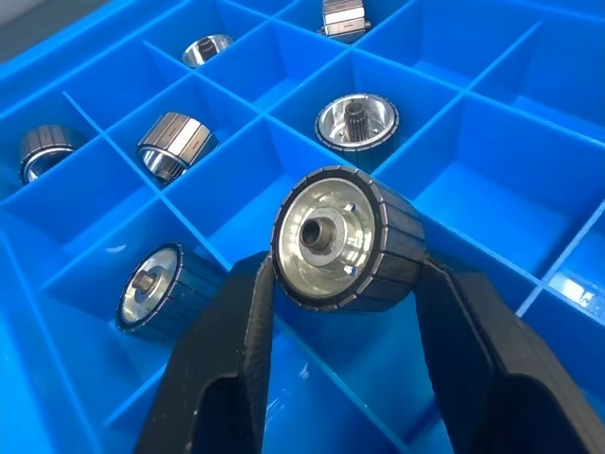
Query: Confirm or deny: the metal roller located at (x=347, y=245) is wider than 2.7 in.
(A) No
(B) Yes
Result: A
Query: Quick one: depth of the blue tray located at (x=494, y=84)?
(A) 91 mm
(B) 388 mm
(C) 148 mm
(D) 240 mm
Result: C
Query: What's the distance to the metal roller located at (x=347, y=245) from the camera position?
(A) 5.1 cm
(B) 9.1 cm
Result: B
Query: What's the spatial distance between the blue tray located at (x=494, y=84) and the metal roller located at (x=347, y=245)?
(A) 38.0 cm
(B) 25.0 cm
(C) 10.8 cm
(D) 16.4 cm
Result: C
